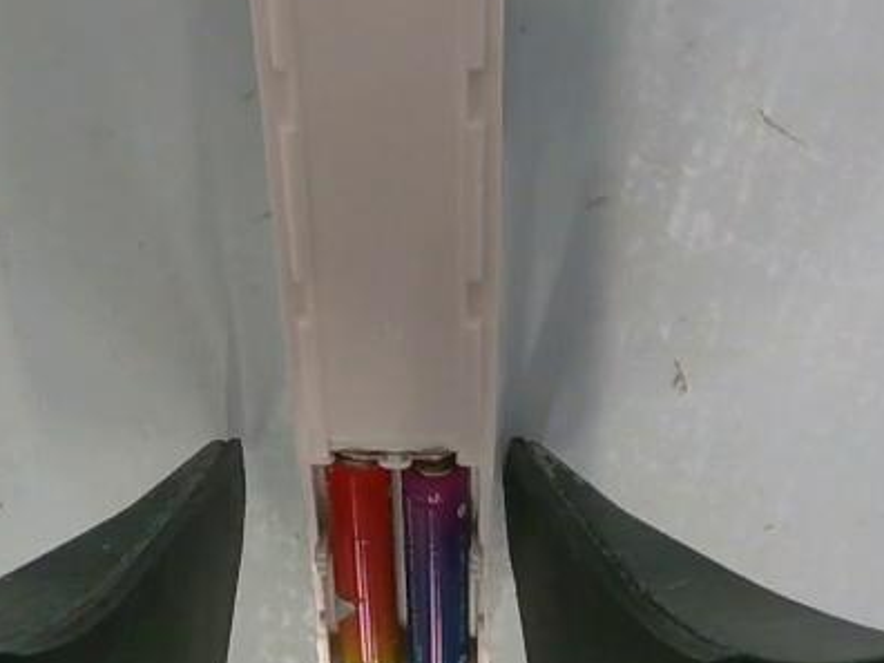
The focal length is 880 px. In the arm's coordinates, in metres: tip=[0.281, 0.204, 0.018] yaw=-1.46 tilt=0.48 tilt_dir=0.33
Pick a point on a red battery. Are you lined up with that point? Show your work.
Red battery: at (358, 485)
Spot straight below the gripper: (373, 461)
Gap right in the image ≈ 0.001 m
Gap up in the image ≈ 0.007 m (as if seen from straight overhead; perspective puts the point's pixel below the landing spot)
Image right, in the arm's axes = (cos(yaw), sin(yaw)) = (cos(-1.46), sin(-1.46)) = (0.111, -0.994)
Image up, in the arm's axes = (-sin(yaw), cos(yaw)) = (0.994, 0.111)
Move = gap right × image right + gap up × image up = 0.001 × (0.111, -0.994) + 0.007 × (0.994, 0.111) = (0.007, 0.000) m
Target = tip + move = (0.281, 0.204) + (0.007, 0.000) = (0.288, 0.204) m
Length of the move = √(0.007² + 0.000²) = 0.007 m
Lined up (within 0.02 m)? 0.007 < 0.02, so yes
